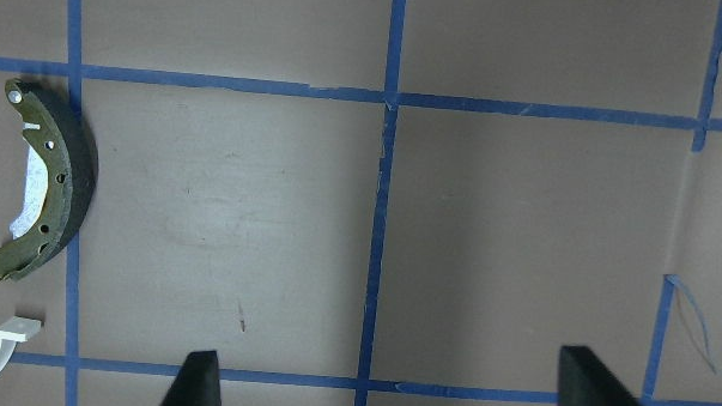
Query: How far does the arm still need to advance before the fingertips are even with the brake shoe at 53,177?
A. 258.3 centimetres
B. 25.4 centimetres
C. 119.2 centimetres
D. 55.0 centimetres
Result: B
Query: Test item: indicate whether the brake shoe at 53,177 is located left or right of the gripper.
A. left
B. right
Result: A
